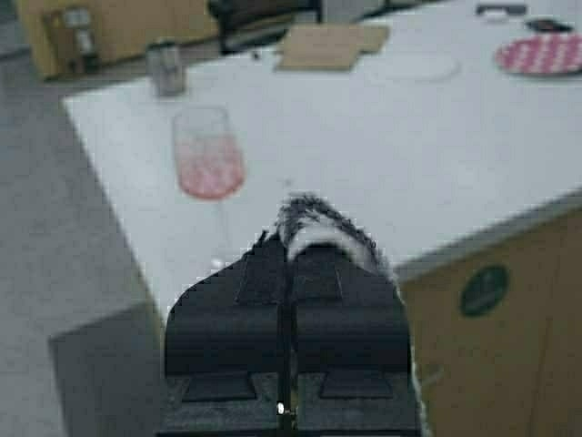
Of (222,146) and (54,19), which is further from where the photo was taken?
(54,19)

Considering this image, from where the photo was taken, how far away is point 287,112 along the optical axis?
1.121m

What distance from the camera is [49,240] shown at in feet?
7.623

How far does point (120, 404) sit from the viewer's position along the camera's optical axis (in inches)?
62.07

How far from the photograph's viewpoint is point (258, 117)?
3.648ft

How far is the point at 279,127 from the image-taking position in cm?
107.0

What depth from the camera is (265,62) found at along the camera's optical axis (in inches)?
53.91

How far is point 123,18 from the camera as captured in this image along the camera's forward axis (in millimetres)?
3984

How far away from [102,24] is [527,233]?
3.779 metres

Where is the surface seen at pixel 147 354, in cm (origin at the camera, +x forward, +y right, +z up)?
(172.2, -49.2, -44.0)

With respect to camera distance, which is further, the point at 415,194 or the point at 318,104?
the point at 318,104

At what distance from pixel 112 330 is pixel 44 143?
1.705 m

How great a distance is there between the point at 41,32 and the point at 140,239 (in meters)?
3.595

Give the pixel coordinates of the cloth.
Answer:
[319,229]

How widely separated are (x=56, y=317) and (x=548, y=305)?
62.74 inches

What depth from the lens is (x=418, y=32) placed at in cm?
144.9

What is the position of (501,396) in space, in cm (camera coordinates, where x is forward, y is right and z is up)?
(104.3, 33.8, -34.3)
